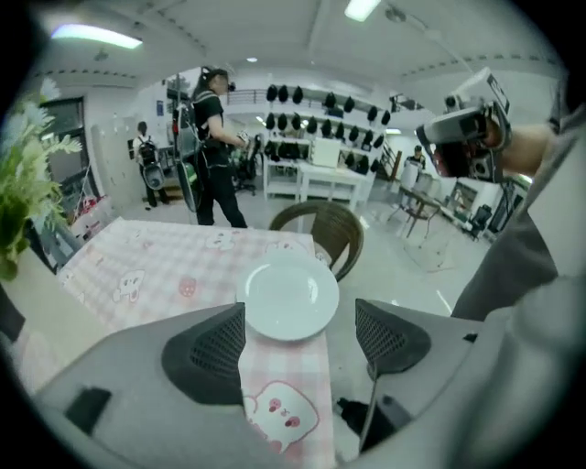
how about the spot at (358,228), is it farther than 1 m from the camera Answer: No
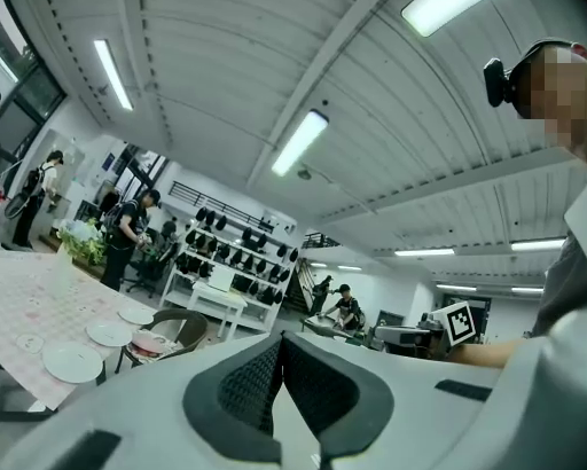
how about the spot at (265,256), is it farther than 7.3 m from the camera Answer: No
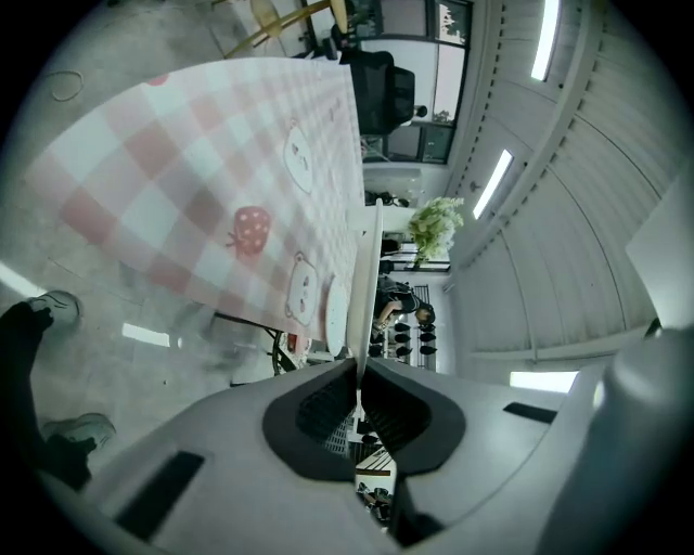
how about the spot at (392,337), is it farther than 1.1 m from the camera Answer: Yes
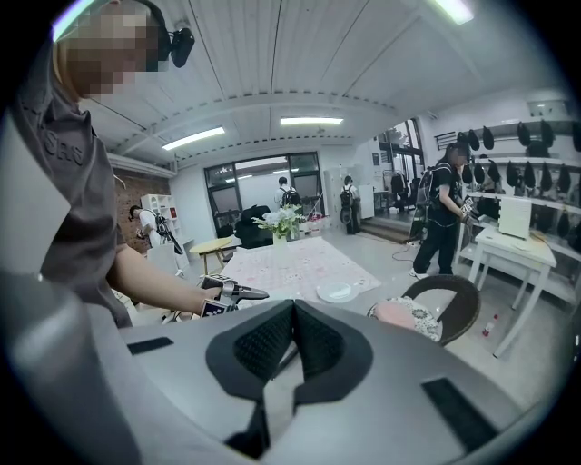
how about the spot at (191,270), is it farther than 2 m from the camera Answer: Yes
